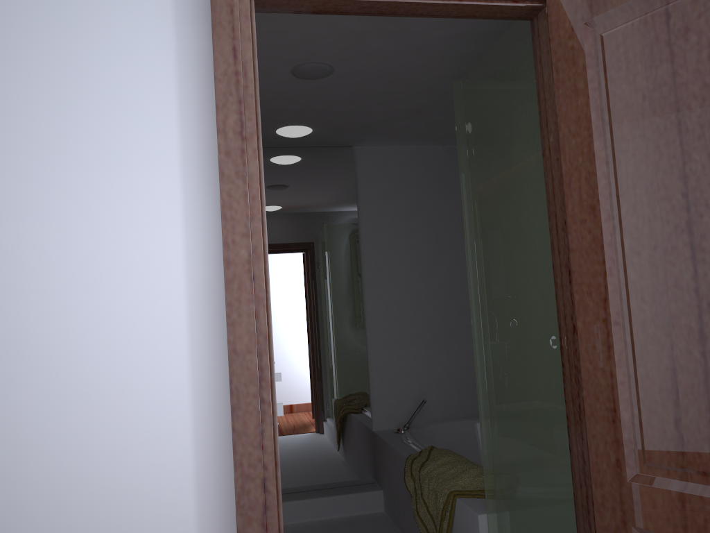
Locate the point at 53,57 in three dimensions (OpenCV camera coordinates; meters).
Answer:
(-0.62, -0.43, 1.25)

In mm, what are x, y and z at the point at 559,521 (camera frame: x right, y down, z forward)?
(592, 739, 1782)

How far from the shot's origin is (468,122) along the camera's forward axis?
2298 mm

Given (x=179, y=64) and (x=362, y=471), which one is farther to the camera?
(x=362, y=471)

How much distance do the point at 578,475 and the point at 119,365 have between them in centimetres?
105

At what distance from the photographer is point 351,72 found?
2.85m

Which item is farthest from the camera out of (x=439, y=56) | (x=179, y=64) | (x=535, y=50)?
(x=439, y=56)

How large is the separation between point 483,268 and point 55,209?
146 cm

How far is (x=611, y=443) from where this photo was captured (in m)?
1.30

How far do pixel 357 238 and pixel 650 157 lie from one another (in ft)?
9.42

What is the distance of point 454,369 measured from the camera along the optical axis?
411 centimetres

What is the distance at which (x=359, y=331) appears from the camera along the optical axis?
13.1ft

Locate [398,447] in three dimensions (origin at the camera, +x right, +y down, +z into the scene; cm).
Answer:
(24, 101, 343)

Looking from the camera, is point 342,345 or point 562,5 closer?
point 562,5

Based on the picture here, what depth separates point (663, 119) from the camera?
1206mm

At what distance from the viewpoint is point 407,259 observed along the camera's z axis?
411 cm

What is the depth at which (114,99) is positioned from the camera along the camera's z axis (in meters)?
1.27

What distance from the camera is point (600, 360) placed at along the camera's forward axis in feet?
4.32

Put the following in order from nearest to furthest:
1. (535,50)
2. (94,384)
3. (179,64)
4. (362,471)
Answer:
1. (94,384)
2. (179,64)
3. (535,50)
4. (362,471)

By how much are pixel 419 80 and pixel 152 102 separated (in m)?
1.95

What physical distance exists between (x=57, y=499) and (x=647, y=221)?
1.28 m

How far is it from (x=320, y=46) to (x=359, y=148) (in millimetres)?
1574

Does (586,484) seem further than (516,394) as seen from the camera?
No
